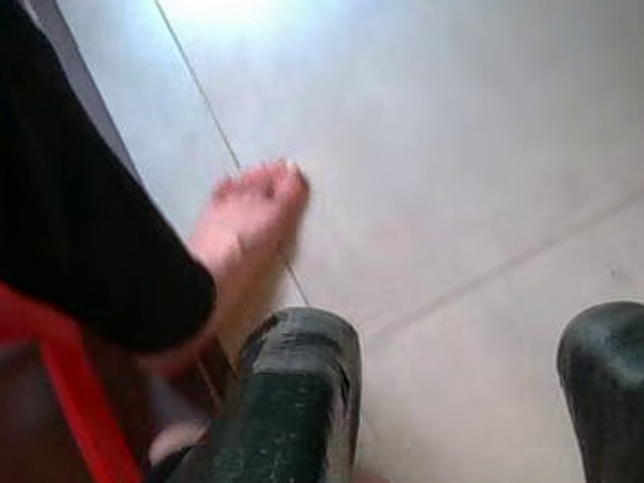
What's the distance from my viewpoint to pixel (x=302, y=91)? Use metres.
0.691 m
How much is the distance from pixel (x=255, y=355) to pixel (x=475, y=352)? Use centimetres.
54.6 cm
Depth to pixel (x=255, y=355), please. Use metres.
0.081 m
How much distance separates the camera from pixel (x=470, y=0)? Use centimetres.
63.9 cm
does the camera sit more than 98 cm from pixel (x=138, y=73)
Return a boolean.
False
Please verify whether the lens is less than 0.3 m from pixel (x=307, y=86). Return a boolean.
False
